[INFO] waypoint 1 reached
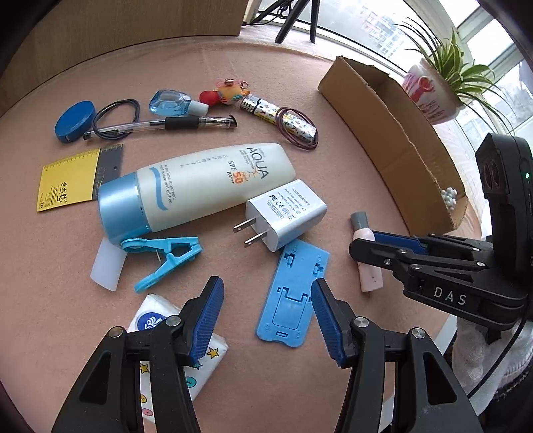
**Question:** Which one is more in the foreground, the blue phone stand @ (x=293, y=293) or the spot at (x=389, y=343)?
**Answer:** the spot at (x=389, y=343)

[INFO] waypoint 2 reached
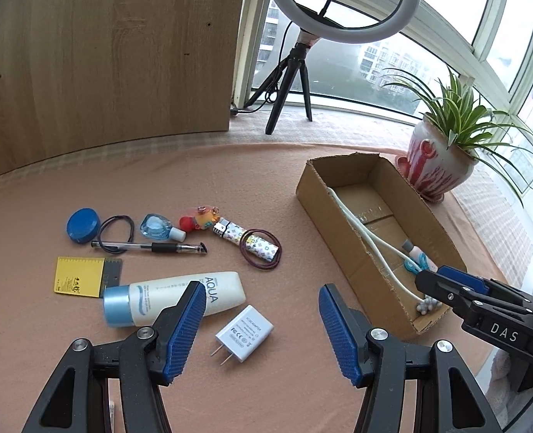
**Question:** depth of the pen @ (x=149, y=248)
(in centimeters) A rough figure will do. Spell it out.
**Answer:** twenty-five centimetres

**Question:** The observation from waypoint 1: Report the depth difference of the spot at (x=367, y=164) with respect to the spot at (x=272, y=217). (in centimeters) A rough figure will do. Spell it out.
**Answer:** nine centimetres

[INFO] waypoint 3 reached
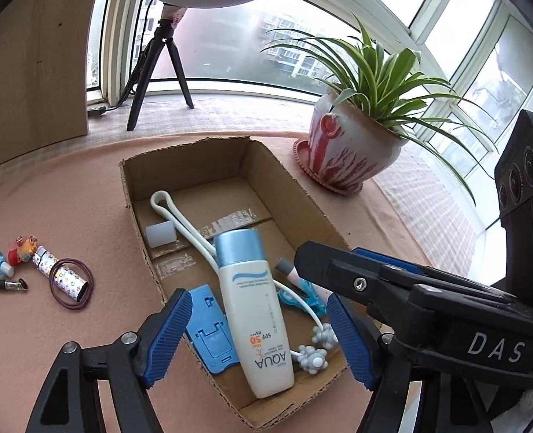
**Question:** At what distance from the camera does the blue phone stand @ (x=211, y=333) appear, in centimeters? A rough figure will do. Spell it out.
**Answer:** seventeen centimetres

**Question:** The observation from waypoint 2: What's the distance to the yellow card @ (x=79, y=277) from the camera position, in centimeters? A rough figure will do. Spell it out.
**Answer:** twenty-one centimetres

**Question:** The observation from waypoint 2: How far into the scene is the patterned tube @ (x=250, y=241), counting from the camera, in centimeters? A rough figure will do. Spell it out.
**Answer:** twenty-eight centimetres

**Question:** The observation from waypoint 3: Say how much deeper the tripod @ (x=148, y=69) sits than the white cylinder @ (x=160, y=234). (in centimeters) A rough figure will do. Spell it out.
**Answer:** six centimetres

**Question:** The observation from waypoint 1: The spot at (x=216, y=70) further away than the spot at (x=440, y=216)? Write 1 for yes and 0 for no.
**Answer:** 1

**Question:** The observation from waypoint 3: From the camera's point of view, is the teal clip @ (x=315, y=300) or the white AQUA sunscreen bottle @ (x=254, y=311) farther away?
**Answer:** the teal clip

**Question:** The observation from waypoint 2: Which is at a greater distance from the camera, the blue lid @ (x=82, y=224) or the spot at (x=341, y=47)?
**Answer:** the spot at (x=341, y=47)

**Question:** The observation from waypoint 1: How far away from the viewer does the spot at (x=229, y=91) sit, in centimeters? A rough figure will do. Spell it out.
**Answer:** sixteen centimetres

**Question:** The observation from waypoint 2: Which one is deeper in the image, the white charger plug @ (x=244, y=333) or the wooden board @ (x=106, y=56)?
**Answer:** the wooden board

